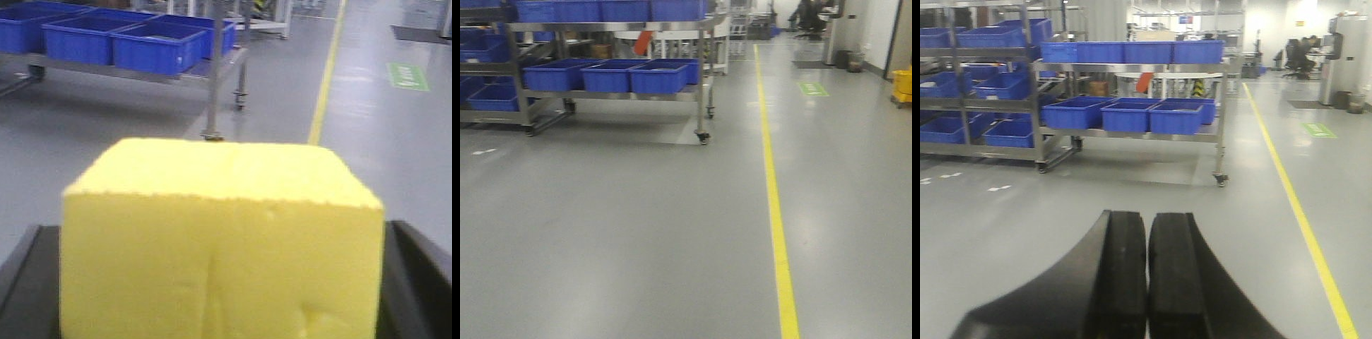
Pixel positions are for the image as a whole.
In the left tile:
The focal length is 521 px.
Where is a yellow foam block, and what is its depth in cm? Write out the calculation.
Position in the image: (222, 270)
Edges: (60, 262), (381, 262)
Span in pixels = 381 − 60 = 321 px
Physical span ≈ 4.9 cm
Distance = focal length × physical span ÷ span in pixels = 521 × 4.9 ÷ 321 = 8.0 cm
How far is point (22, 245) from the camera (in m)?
0.097
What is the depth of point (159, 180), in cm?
8.0
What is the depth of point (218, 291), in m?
0.078
